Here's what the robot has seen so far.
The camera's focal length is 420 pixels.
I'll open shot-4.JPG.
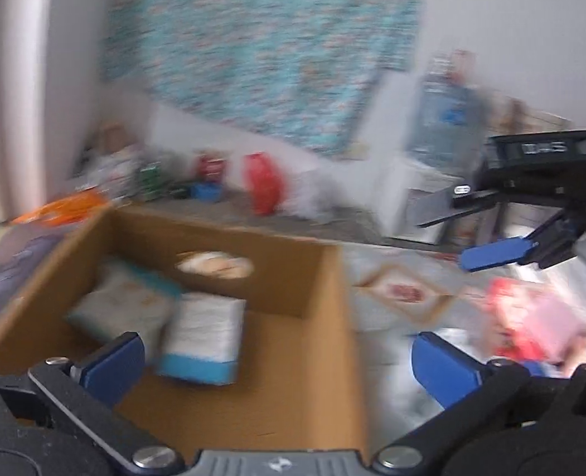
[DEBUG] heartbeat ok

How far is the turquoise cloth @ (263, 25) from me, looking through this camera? 1.64 meters
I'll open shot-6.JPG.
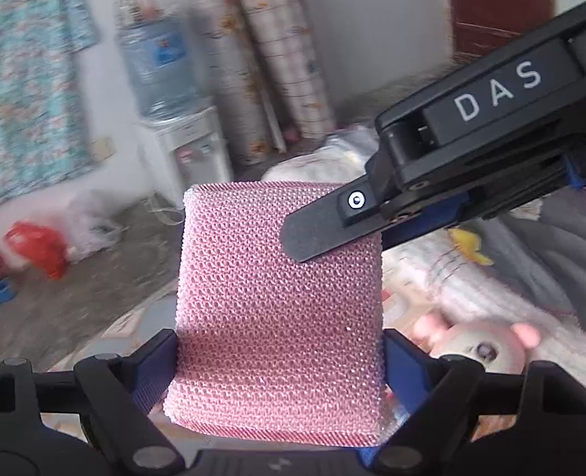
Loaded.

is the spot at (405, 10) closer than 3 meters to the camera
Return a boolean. true
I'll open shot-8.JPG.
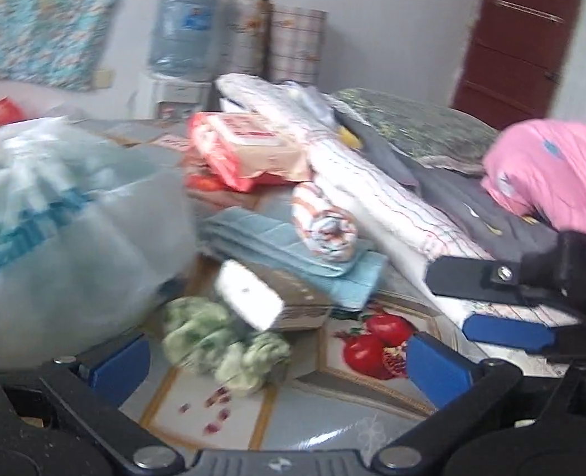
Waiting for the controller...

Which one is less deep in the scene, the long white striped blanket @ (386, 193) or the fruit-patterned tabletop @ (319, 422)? the fruit-patterned tabletop
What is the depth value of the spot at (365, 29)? 2.10 meters
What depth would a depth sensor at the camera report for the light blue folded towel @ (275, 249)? 0.35 meters
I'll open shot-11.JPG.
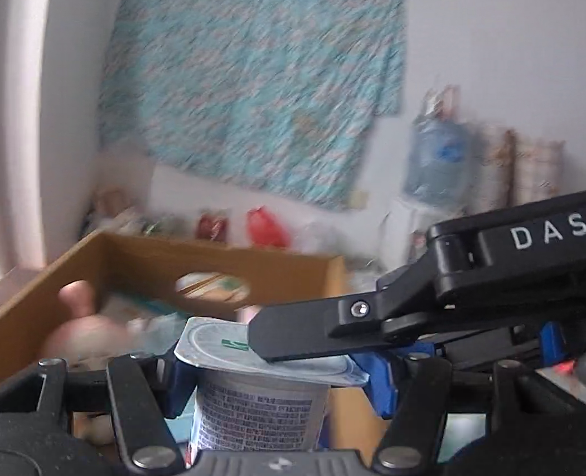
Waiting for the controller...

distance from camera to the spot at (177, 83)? 1.78 meters
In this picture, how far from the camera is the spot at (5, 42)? 1.20 meters
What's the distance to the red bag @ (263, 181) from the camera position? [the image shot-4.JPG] 1.80 meters
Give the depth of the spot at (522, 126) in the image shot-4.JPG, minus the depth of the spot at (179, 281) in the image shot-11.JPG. 1.27 meters
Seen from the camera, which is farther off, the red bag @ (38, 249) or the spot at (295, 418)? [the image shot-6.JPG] the red bag @ (38, 249)
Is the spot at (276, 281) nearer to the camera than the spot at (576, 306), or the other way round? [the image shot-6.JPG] the spot at (276, 281)
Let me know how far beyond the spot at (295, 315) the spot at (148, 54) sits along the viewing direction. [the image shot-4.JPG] 1.18 meters
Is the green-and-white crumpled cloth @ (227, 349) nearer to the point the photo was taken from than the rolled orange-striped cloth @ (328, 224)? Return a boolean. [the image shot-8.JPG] true
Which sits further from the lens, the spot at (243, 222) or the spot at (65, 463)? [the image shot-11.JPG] the spot at (243, 222)
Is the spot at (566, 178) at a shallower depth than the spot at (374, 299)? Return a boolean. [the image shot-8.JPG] false
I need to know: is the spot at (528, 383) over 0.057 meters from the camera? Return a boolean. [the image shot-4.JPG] true
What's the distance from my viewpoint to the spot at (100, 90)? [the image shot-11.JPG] 1.77 meters
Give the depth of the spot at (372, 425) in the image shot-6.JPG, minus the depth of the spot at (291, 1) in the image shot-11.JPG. -1.54 meters
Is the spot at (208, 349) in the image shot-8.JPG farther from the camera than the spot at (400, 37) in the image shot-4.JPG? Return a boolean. false
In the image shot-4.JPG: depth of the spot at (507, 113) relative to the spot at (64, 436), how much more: 1.60 meters
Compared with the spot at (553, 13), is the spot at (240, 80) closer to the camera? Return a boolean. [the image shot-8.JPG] true
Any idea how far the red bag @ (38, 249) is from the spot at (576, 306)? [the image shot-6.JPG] 1.60 meters
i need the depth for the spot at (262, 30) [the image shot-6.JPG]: 1.55 meters
